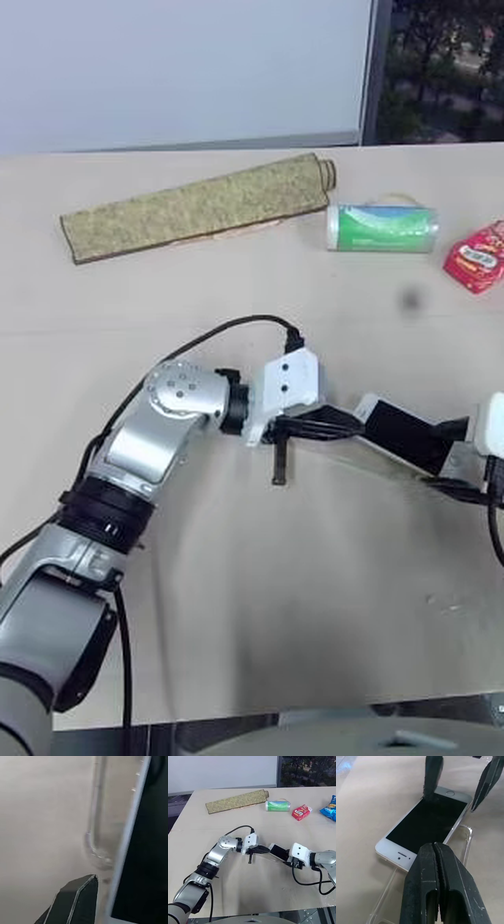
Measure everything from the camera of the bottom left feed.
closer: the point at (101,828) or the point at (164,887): The point at (164,887)
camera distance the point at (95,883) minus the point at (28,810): -0.04 metres
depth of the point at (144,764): 0.13 metres
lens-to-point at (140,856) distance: 0.11 metres
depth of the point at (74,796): 0.14 metres
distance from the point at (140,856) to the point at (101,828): 0.03 metres
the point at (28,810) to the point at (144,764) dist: 0.06 metres
